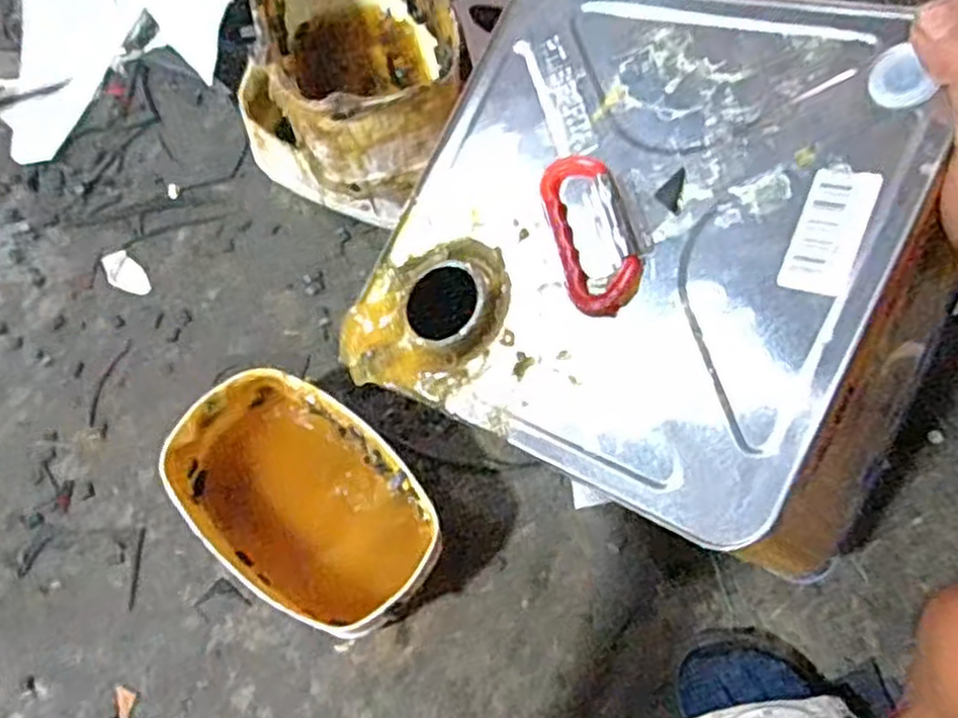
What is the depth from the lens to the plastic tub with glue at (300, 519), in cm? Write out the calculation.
Edges: (202, 396), (408, 602)
True size parallel to the image plane ≈ 21.2 cm
Size in pixels = √((408 - 202)² + (602 - 396)²) = 291 px
Focal length ≈ 790 px
Distance from the camera = focal length · true size / size in pixels = 790 · 21.2 / 291 = 57.6 cm
